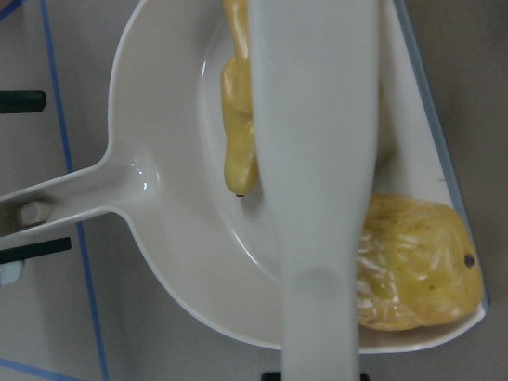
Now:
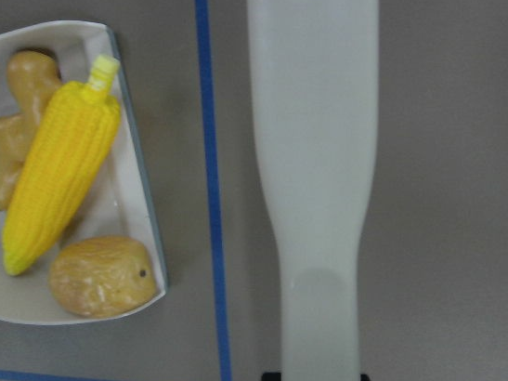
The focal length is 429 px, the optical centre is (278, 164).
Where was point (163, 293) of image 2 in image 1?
[483, 313]
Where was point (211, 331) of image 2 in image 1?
out of view
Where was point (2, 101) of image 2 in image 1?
[221, 49]
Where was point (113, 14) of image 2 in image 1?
out of view
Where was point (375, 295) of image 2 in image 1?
out of view
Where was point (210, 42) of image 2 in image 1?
out of view
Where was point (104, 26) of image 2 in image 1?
out of view
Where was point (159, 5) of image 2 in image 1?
out of view
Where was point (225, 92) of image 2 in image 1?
out of view
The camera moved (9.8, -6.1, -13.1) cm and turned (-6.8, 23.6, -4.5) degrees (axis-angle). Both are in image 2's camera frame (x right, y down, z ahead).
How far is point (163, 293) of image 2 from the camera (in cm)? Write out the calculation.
In image 1: (483, 313)
Lens distortion: small
With the camera's turn undone = (483, 313) rotated by (6.8, -23.6, 4.5) degrees = (281, 254)
Disparity in x = 281 − 163 = 118 px
Pixels from centre = 281 − 278 = 3 px
Depth = (focal length × move right − pixels from centre × move ahead) / disparity = (429 × 9.8 − 3 × (-13.1)) / 118 = (4204.2 − (-39.3)) / 118 = 4243.5 / 118 = 36.0 cm
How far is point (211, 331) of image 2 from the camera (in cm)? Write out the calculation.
In image 1: out of view, so can't triangulate
Estimated depth ≈ 36.5 cm
